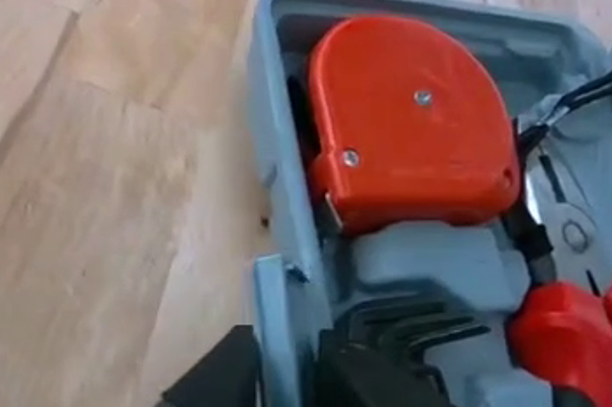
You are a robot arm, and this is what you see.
In this wrist camera shot, should the tray near (x=436, y=261) be moved to the right or to the left to line up with the gripper?
left
Is the orange tape measure near (x=410, y=117) farther than 4 centimeters from the gripper's fingertips by straight-line distance? Return a boolean.
true
To get to the tray near (x=436, y=261), what vertical direction in the photo does the orange tape measure near (x=410, y=117) need to move in?
down
